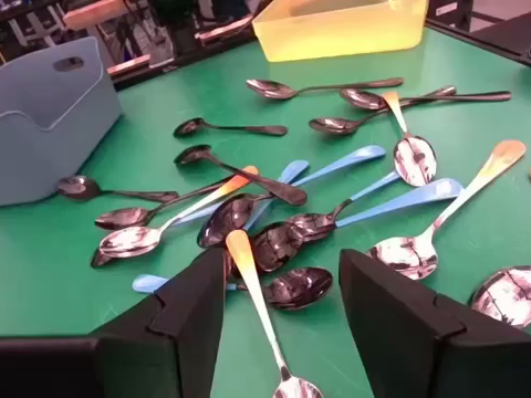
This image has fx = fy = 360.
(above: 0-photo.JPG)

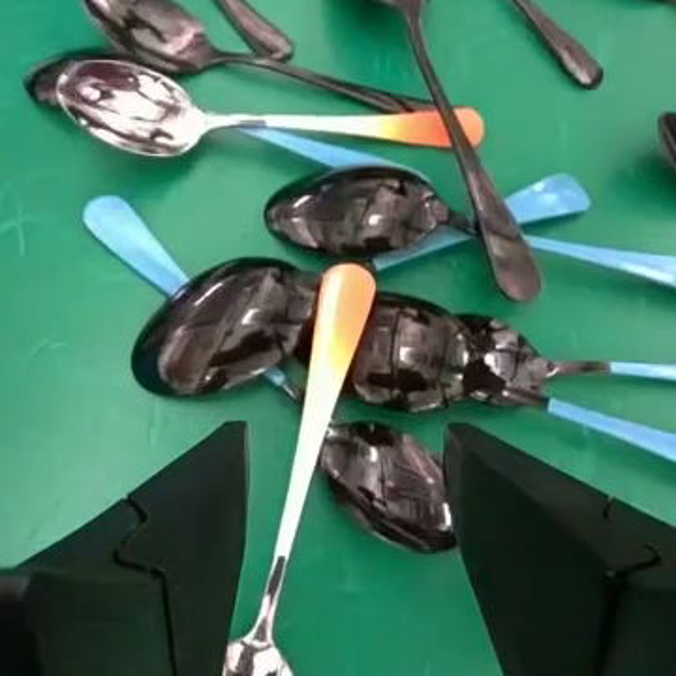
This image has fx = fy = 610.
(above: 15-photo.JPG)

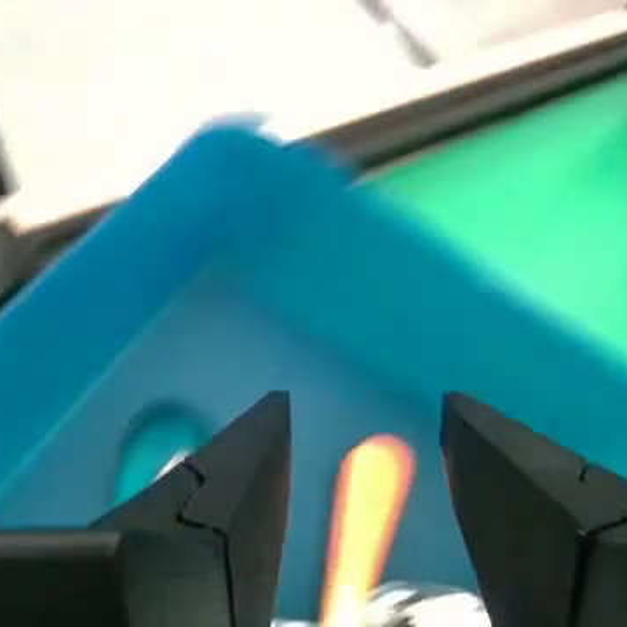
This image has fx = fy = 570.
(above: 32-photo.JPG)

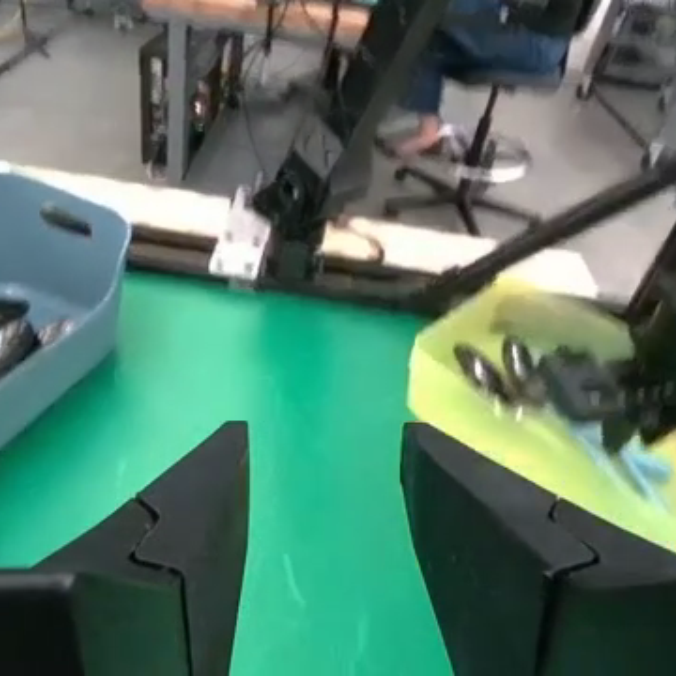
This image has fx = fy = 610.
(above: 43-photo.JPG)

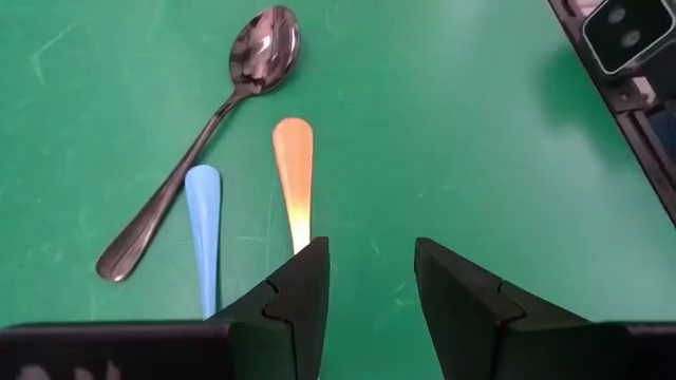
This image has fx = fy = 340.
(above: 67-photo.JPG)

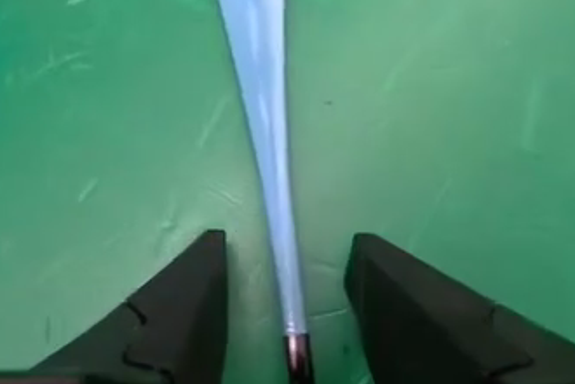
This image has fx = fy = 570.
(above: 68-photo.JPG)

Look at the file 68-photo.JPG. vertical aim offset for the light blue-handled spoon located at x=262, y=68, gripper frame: 35 mm up
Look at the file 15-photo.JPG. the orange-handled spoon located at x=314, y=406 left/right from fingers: 3 mm left
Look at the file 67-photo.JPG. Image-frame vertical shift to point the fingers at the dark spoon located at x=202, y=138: up
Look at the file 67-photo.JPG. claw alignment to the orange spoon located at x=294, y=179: 35 mm left and 0 mm up
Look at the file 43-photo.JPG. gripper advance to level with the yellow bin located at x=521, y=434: 299 mm
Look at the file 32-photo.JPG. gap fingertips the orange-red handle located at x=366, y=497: 88 mm
